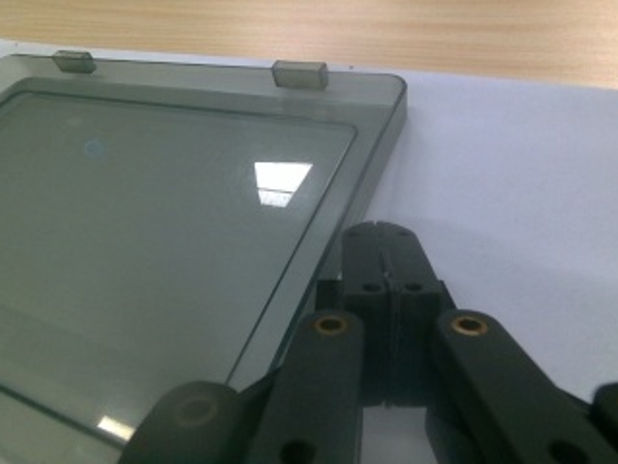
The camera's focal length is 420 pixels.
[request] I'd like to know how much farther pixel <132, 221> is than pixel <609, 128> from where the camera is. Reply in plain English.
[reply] The depth gap between pixel <609, 128> and the farther pixel <132, 221> is 2.5 centimeters.
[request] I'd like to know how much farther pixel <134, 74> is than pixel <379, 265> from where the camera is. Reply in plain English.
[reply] The depth gap between pixel <379, 265> and the farther pixel <134, 74> is 11.3 centimeters.
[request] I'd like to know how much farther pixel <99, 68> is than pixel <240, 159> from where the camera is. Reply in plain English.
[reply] The depth gap between pixel <240, 159> and the farther pixel <99, 68> is 5.8 centimeters.
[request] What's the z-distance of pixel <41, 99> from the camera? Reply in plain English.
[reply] Pixel <41, 99> is at a depth of 20.8 centimeters.
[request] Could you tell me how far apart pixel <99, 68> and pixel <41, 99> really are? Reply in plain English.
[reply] Straight-line distance, pixel <99, 68> to pixel <41, 99>: 3.3 centimeters.
